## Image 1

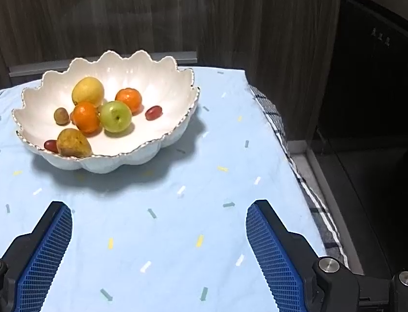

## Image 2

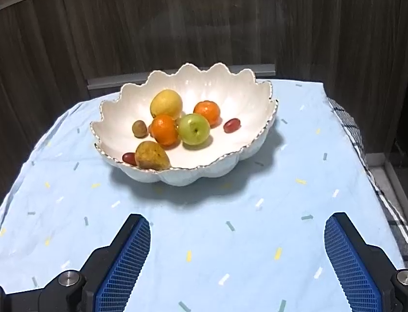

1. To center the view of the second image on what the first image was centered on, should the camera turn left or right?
Right
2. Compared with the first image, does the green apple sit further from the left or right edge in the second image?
Left
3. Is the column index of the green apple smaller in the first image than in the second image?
Yes
